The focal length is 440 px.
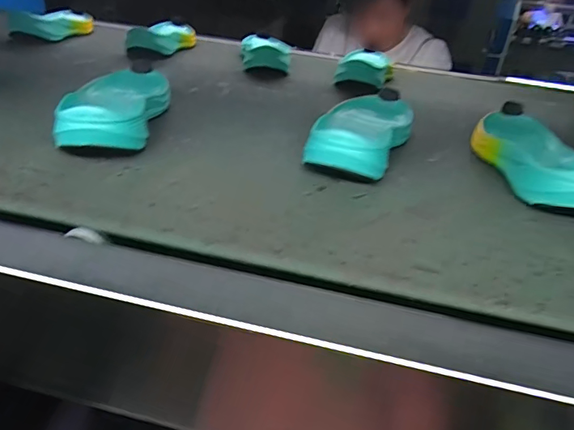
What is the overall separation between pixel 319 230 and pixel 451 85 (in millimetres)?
592

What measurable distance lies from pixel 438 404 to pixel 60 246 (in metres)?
0.538

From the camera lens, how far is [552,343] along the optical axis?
23.7 centimetres

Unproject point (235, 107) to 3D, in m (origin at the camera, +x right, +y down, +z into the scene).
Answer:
(-0.064, -0.133, 0.550)

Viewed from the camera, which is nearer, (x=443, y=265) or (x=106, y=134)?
(x=443, y=265)

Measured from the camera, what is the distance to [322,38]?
1447mm

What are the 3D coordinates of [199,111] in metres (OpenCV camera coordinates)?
(-0.104, -0.122, 0.522)

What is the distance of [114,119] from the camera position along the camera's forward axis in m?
0.360

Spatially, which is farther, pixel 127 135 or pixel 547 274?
pixel 127 135

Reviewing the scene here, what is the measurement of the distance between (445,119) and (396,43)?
90.5 cm

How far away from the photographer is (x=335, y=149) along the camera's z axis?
368mm

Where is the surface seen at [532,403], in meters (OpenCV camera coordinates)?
(0.320, 0.246, 0.587)

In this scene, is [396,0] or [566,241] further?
[396,0]

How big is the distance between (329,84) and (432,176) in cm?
34.0

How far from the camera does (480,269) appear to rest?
0.955 feet

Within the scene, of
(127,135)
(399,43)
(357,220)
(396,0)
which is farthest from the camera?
(399,43)

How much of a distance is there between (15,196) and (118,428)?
1.462 feet

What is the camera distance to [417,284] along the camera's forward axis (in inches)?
10.71

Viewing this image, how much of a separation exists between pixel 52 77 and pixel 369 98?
40.5cm

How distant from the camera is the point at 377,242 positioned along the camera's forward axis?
0.309 m

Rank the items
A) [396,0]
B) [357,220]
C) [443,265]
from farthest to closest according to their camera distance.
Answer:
[396,0]
[357,220]
[443,265]

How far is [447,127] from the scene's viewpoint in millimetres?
563

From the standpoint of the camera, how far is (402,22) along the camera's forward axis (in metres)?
1.336
